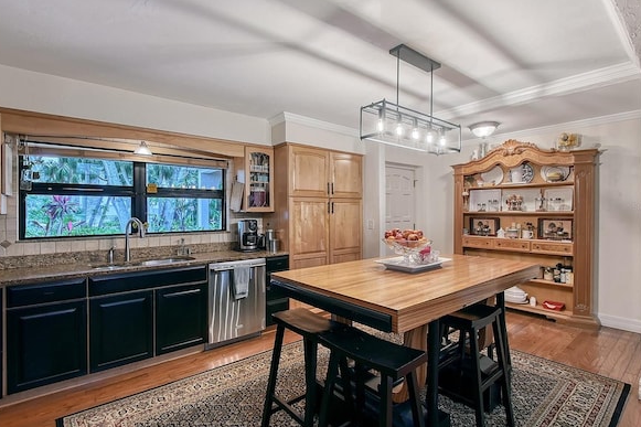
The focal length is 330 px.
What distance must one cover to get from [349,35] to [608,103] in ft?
9.42

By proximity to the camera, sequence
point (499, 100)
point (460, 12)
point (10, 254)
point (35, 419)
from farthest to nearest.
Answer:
point (499, 100) → point (10, 254) → point (35, 419) → point (460, 12)

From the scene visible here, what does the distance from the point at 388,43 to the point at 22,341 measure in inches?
127

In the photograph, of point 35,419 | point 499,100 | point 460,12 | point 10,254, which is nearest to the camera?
point 460,12

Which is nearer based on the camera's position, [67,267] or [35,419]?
[35,419]

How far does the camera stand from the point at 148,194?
11.2 feet

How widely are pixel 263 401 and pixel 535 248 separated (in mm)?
3628

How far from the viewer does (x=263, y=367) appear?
280 centimetres

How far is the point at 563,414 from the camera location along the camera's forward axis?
2182 millimetres

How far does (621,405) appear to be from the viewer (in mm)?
2282

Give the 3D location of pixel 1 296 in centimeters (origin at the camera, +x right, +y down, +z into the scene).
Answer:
(-216, 56, 225)

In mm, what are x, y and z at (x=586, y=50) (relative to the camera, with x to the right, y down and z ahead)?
(1824, -1122, 2262)

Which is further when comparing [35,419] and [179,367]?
[179,367]

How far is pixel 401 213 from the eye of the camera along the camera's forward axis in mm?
5328

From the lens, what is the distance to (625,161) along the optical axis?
143 inches

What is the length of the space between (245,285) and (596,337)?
12.0ft

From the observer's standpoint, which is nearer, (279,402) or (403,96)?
(279,402)

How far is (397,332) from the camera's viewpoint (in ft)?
4.51

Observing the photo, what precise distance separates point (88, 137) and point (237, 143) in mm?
1384

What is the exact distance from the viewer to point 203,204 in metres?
3.81

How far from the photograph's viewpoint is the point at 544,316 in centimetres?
400

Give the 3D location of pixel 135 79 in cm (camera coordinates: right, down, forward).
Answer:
(-155, -112, 274)

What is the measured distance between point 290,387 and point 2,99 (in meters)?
3.04
